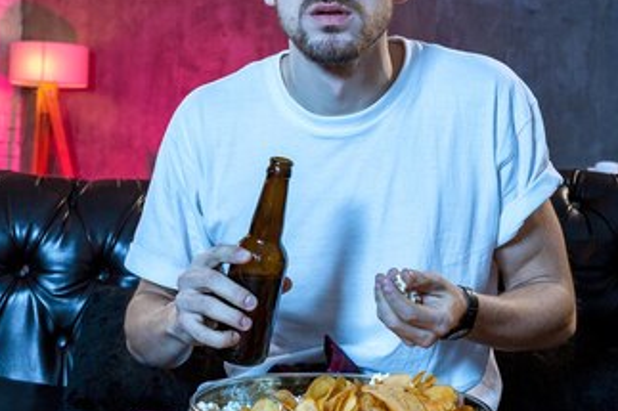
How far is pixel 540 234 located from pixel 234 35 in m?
3.91

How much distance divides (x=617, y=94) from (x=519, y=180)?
3537 millimetres

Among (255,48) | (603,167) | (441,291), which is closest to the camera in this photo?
(441,291)

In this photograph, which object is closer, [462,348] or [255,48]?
[462,348]

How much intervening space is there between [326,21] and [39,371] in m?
0.98

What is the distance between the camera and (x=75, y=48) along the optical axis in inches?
199

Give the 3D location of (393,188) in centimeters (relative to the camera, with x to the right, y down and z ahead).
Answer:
(11, -2, 137)

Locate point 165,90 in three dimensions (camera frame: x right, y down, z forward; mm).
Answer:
(-769, -616, 5276)

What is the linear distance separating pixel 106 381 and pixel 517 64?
3.55 meters

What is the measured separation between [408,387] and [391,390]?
33 mm

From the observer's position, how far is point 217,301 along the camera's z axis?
1.08m

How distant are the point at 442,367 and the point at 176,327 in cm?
39

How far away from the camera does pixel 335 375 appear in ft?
3.76

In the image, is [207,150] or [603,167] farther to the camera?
[603,167]

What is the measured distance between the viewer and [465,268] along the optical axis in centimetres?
139

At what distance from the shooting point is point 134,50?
17.4ft

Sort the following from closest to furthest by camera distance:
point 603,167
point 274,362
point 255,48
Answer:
point 274,362, point 603,167, point 255,48

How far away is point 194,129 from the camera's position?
1.46 meters

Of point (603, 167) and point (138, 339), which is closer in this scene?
point (138, 339)

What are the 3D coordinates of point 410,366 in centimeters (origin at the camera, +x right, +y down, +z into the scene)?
(13, 22, 135)

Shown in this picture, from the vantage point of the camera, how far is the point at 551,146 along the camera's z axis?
4.81 meters

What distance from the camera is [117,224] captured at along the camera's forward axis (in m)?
1.97

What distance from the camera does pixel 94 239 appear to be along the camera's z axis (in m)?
1.96
